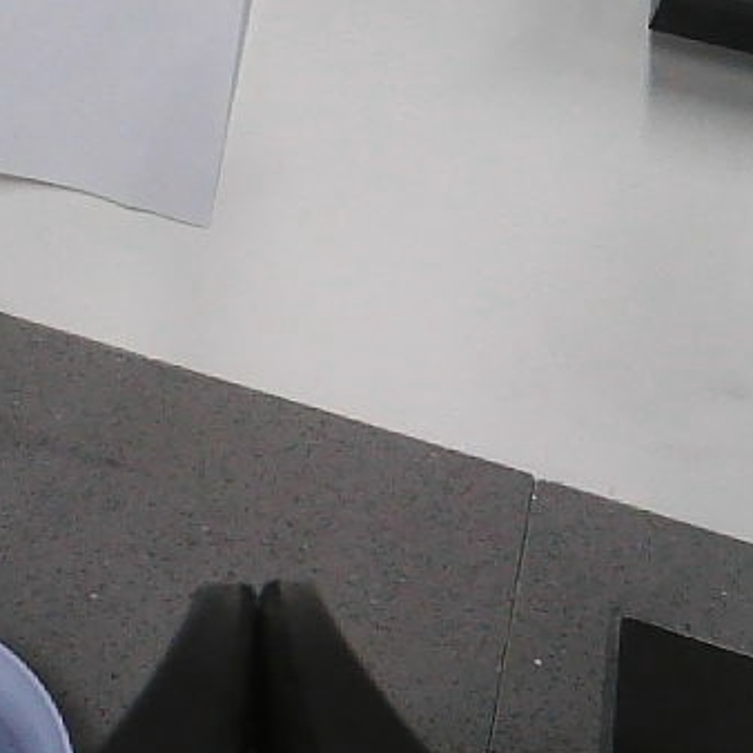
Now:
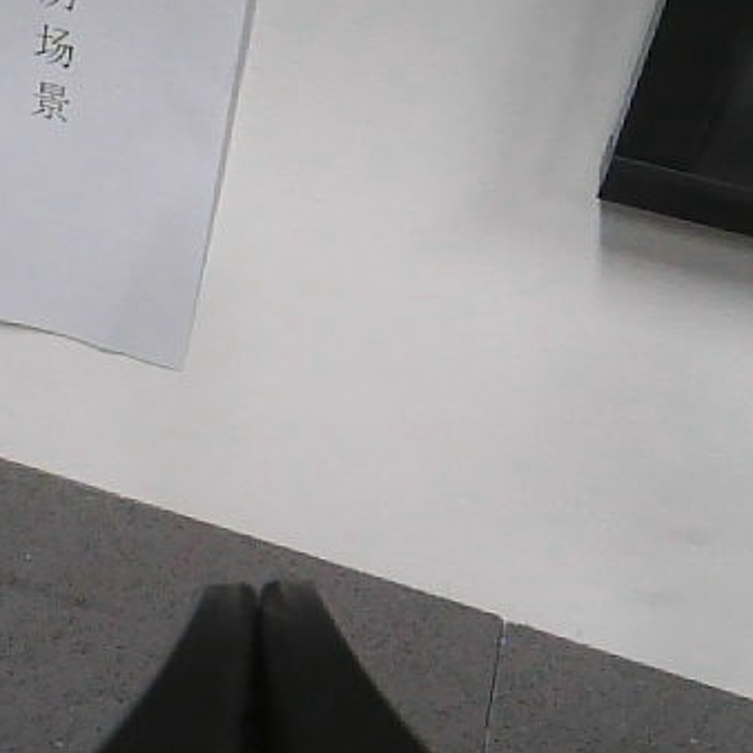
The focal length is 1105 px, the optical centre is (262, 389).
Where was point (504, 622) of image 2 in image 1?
[536, 480]
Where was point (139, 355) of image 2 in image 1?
[164, 211]
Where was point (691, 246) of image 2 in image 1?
[747, 82]
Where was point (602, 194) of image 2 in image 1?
[654, 25]
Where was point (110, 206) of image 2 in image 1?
[131, 51]
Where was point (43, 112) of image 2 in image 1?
out of view
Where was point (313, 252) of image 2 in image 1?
[344, 98]
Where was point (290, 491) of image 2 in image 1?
[320, 350]
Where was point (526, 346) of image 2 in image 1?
[567, 195]
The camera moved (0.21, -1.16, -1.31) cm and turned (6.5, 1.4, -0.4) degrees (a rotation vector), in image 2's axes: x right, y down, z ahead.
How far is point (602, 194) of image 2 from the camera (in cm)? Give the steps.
Match in image 1: (654, 25)
Lens distortion: small
Corrected for the turn = (654, 25) rotated by (-6.5, -1.4, 0.4) degrees = (615, 164)
Parallax in y = 164 − 194 = -30 px
Pixels from centre = 164 − 389 = -225 px
Depth = (focal length × move down − pixels from centre × move ahead) ÷ parallax = (1105 × (-1.16) − (-225) × (-1.31)) ÷ (-30) = (-1281.8 − 294.75) ÷ (-30) = -1576.55 ÷ (-30) = 52.6 cm
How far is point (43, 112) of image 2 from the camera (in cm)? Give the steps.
Match in image 1: out of view, so can't triangulate
Depth ≈ 65.1 cm
